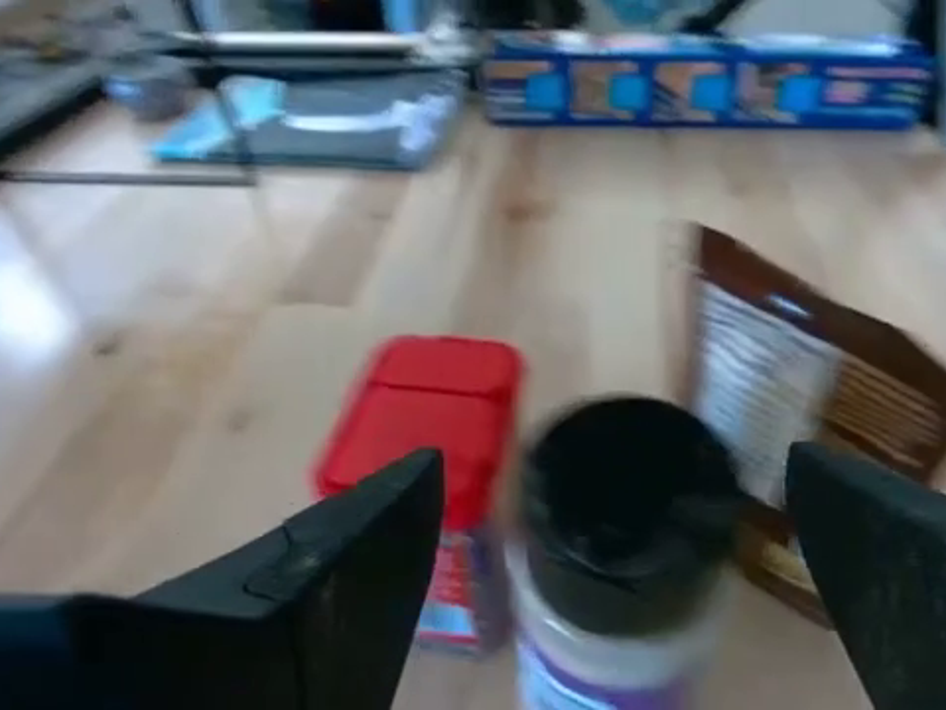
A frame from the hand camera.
| gripper tip distance to the packet near <807, 371> (centimetres) | 7.8 |
